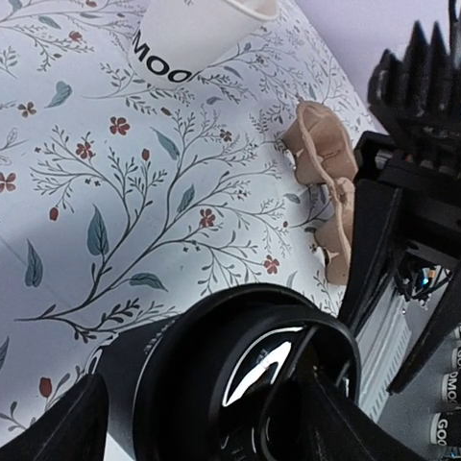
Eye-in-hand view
Operator question: is the white paper cup at (182, 36) to the gripper's left in this view? Yes or no? yes
The white paper cup at (182, 36) is how far from the camera? ~8.0 in
